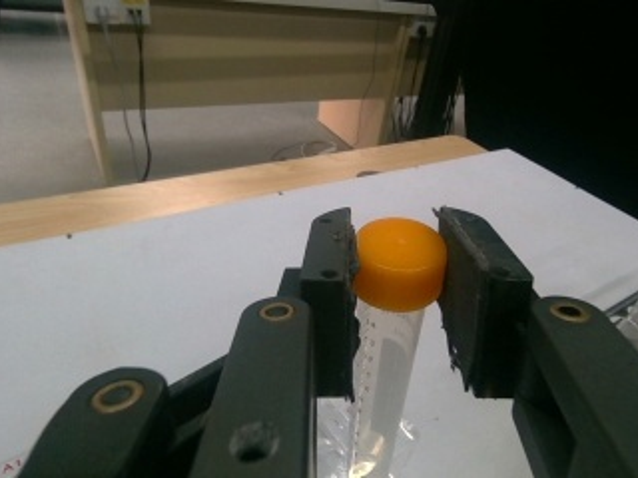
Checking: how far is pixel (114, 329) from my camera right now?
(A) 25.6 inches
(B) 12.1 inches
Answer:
B
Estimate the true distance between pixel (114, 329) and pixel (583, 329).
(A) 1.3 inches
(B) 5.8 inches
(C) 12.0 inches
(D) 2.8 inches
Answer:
C
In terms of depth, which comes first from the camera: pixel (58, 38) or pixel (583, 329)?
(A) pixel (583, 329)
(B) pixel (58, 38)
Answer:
A
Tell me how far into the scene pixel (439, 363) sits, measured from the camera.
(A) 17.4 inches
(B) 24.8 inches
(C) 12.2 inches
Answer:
C
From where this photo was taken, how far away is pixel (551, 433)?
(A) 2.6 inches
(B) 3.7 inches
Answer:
A
